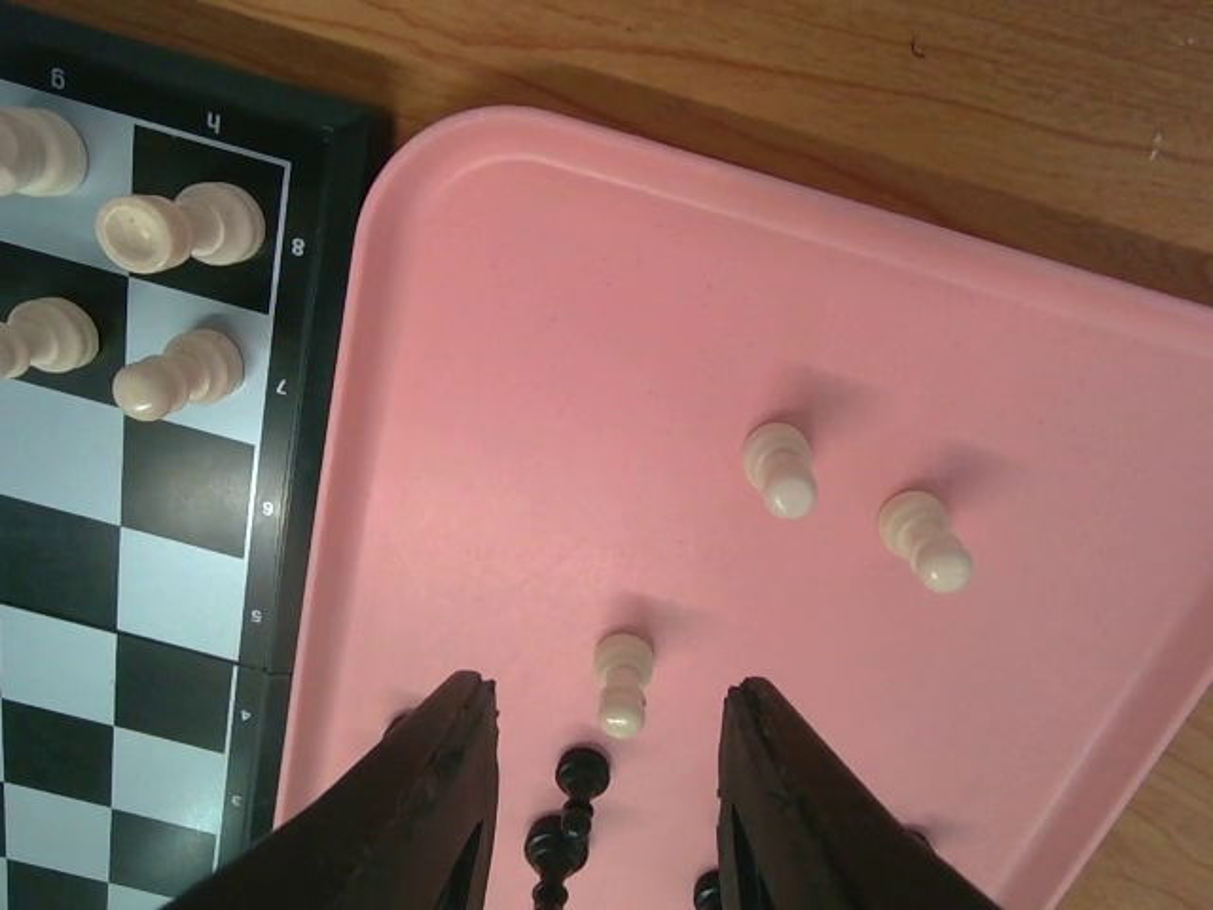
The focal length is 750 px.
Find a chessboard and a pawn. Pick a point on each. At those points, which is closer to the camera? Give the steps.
Chessboard: pixel (154, 535), depth ≈ 18.3 cm
Pawn: pixel (199, 368), depth ≈ 15.4 cm
Compare the depths: 15.4 < 18.3
Closer: pawn
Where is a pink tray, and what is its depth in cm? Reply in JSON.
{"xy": [588, 304], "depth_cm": 16.9}
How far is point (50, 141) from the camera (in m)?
0.14
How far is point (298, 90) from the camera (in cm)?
14.7
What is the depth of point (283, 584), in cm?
18.6
